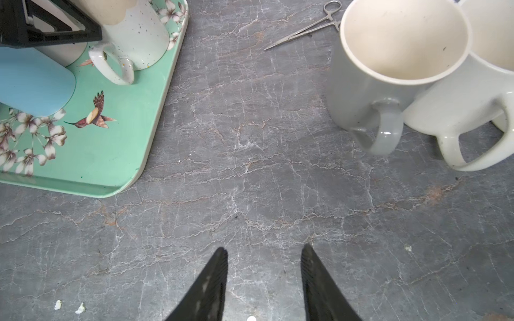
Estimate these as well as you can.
Question: Reading the image from its left edge, does the handle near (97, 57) come later than the mug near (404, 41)?
Answer: no

Question: Looking from the camera, where would a wedge on the handle stop it from drifting sideways into the mug, right or left?
Answer: right

